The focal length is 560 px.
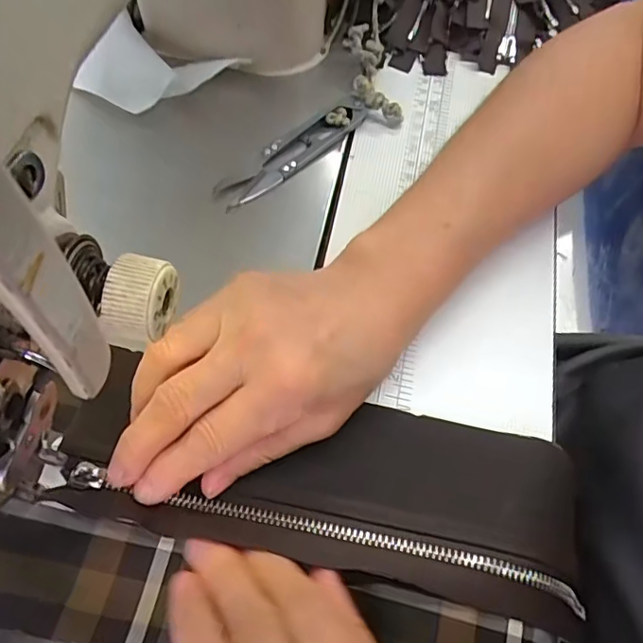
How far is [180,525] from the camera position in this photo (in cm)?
21.8

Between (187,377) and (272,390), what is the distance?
3.4 cm

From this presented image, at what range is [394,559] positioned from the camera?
0.698ft

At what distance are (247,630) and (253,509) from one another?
1.87 inches

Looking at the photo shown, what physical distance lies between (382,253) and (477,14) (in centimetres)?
21.5

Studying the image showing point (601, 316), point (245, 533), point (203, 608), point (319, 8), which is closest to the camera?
point (203, 608)

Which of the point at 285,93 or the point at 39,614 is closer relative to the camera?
the point at 39,614

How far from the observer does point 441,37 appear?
359mm

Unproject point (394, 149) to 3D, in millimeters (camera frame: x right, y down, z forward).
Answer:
(43, -100, 323)

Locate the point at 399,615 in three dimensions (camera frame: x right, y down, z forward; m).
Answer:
(0.029, 0.108, 0.204)

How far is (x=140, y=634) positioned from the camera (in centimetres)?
20.4

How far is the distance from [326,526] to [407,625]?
0.045 m

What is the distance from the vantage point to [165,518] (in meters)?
0.219

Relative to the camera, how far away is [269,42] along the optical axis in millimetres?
325

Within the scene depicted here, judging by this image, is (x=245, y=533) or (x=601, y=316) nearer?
(x=245, y=533)

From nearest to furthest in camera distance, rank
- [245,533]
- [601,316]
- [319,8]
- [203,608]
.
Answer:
[203,608], [245,533], [319,8], [601,316]

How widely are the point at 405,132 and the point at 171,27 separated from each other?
0.498 ft

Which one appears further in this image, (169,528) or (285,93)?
(285,93)

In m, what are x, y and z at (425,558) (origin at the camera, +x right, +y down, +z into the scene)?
(0.040, 0.091, 0.214)

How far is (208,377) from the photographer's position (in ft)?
0.673

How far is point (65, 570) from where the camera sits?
0.696ft

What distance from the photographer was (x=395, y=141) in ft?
1.068

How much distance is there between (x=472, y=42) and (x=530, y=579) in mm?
311
